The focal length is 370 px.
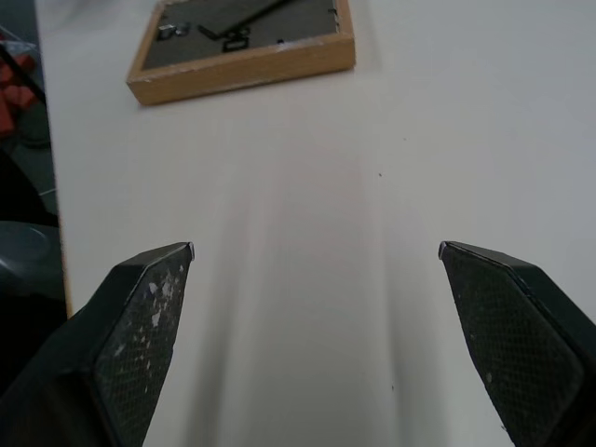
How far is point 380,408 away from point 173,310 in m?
0.09

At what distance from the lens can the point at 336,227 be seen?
0.17 meters

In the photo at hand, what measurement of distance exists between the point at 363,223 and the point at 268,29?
0.492ft

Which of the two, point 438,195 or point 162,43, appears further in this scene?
point 162,43

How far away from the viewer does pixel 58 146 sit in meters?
0.25

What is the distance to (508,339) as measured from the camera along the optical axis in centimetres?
7.2

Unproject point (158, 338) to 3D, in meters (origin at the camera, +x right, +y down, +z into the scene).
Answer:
(-0.028, 0.024, 0.077)

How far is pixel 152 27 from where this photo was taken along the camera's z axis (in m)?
0.27

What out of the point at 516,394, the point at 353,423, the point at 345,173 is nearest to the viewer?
the point at 516,394

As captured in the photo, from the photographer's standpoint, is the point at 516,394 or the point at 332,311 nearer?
the point at 516,394

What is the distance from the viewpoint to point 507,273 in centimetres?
7.3

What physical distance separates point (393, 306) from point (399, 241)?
0.03 meters

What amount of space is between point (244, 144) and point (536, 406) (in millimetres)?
185

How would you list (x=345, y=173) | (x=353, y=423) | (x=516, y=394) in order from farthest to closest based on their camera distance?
1. (x=345, y=173)
2. (x=353, y=423)
3. (x=516, y=394)

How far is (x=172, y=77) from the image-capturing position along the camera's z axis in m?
0.23

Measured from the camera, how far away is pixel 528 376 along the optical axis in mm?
66

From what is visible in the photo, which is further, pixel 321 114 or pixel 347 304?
pixel 321 114

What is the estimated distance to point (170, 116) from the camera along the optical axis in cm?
24.3

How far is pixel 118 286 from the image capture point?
0.222 feet

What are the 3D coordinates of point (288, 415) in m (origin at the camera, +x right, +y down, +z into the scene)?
(-0.002, 0.073, 0.137)

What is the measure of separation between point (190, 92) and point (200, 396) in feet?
0.61

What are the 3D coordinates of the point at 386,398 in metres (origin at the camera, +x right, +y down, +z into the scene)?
(0.034, 0.064, 0.133)

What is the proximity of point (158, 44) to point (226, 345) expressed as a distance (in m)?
0.21
